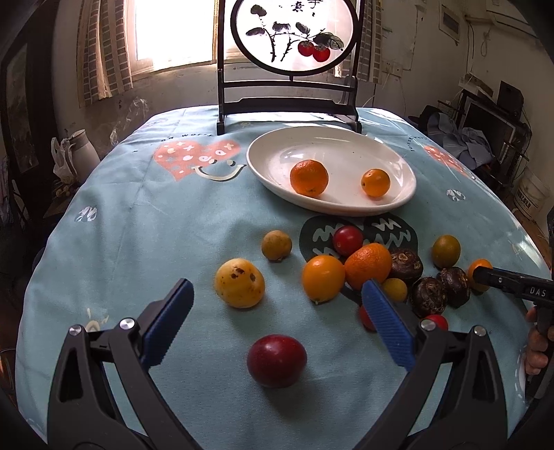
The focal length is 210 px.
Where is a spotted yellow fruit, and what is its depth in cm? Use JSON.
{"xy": [239, 283], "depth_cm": 14.5}
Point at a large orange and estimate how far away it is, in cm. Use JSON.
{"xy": [372, 261], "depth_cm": 15.5}
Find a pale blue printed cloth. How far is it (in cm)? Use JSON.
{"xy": [151, 219], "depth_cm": 21.6}
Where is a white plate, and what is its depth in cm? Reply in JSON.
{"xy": [347, 153], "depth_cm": 36.1}
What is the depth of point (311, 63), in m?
0.409
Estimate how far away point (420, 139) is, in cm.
47.7
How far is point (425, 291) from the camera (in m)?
0.150
